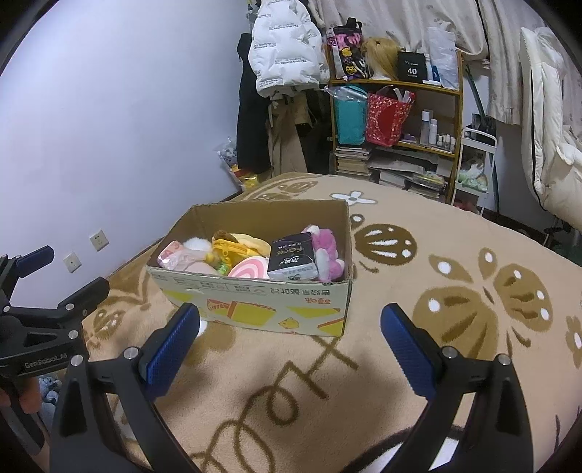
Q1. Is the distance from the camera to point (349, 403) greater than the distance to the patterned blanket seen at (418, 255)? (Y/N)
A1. N

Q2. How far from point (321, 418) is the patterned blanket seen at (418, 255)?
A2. 11.8 inches

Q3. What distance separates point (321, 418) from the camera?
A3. 7.2 inches

